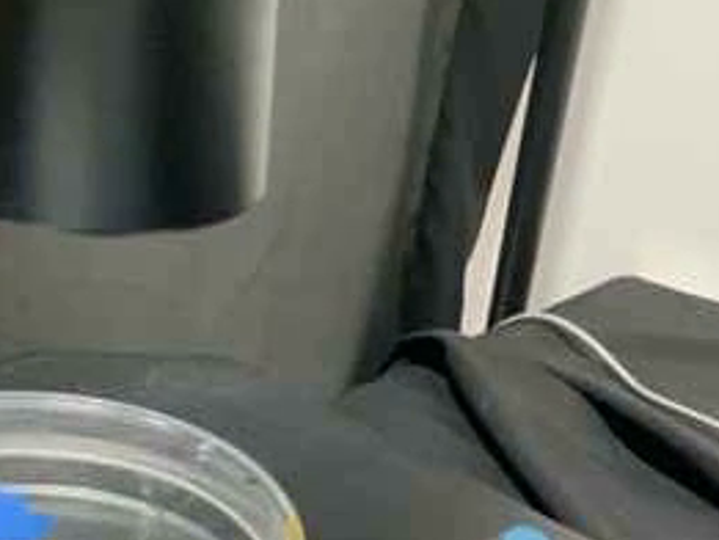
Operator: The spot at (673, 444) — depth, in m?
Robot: 0.634 m
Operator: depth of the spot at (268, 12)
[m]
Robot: 0.155 m
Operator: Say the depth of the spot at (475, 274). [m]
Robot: 0.996 m
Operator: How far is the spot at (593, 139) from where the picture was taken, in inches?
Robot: 37.3 in
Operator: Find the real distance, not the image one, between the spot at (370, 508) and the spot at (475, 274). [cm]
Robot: 76.7 cm
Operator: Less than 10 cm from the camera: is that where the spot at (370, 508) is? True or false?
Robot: false
